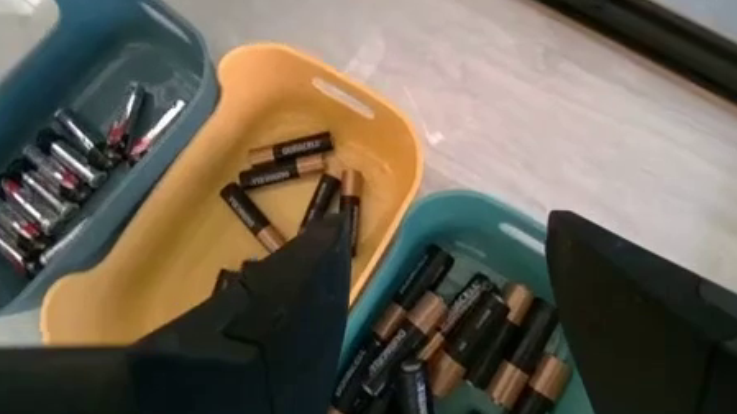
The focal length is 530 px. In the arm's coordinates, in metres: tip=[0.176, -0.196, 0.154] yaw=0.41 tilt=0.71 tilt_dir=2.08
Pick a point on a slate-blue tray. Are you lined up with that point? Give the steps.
Slate-blue tray: at (58, 179)
Going straight down, the gripper lands at: (449, 298)
Gap right in the picture ≈ -0.200 m
Gap up in the picture ≈ 0.060 m
Picture right, in the arm's axes = (cos(yaw), sin(yaw)) = (cos(0.41), sin(0.41)) = (0.917, 0.399)
Picture up, in the arm's axes = (-sin(yaw), cos(yaw)) = (-0.399, 0.917)
Move = gap right * picture right + gap up * picture up = -0.200 * (0.917, 0.399) + 0.060 * (-0.399, 0.917) = (-0.207, -0.025) m
New position = tip + move = (0.176, -0.196) + (-0.207, -0.025) = (-0.031, -0.221) m
Length of the move = sqrt((-0.207)^2 + (-0.025)^2) = 0.209 m
Lined up (within 0.02 m)? 0.209 >= 0.02, so no
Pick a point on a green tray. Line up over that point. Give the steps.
Green tray: at (450, 335)
Going straight down, the gripper lands at: (449, 298)
Gap right in the picture ≈ 0.000 m
Gap up in the picture ≈ -0.016 m
Picture right, in the arm's axes = (cos(yaw), sin(yaw)) = (cos(0.41), sin(0.41)) = (0.917, 0.399)
Picture up, in the arm's axes = (-sin(yaw), cos(yaw)) = (-0.399, 0.917)
Move = gap right * picture right + gap up * picture up = 0.000 * (0.917, 0.399) + (-0.016) * (-0.399, 0.917) = (0.006, -0.015) m
New position = tip + move = (0.176, -0.196) + (0.006, -0.015) = (0.182, -0.211) m
Length of the move = sqrt(0.006^2 + (-0.015)^2) = 0.016 m
Already lined up (within 0.02 m)? 0.016 < 0.02, so yes
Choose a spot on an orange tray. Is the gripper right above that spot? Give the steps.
Orange tray: at (288, 179)
Going straight down, the gripper lands at: (449, 298)
Gap right in the picture ≈ -0.079 m
Gap up in the picture ≈ 0.058 m
Picture right, in the arm's axes = (cos(yaw), sin(yaw)) = (cos(0.41), sin(0.41)) = (0.917, 0.399)
Picture up, in the arm's axes = (-sin(yaw), cos(yaw)) = (-0.399, 0.917)
Move = gap right * picture right + gap up * picture up = -0.079 * (0.917, 0.399) + 0.058 * (-0.399, 0.917) = (-0.096, 0.022) m
New position = tip + move = (0.176, -0.196) + (-0.096, 0.022) = (0.080, -0.174) m
Length of the move = sqrt((-0.096)^2 + 0.022^2) = 0.098 m
Lined up (within 0.02 m)? 0.098 >= 0.02, so no
